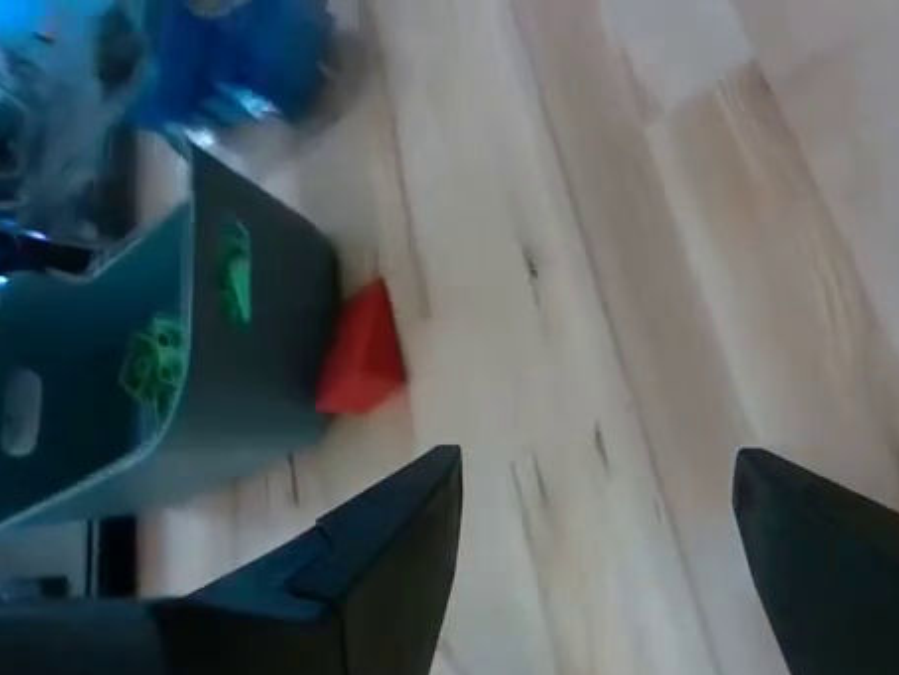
Calculate the distance from the teal bin at (94, 445) to the red block at (364, 370).
[A] 41 centimetres [B] 12 centimetres [C] 7 centimetres [D] 22 centimetres
[D]
which is deeper the teal bin at (94, 445) or the red block
[A] the teal bin [B] the red block
[A]
Give an estimate of the overall length of the red block.
[A] 10 centimetres [B] 5 centimetres [C] 2 centimetres [D] 3 centimetres
[B]
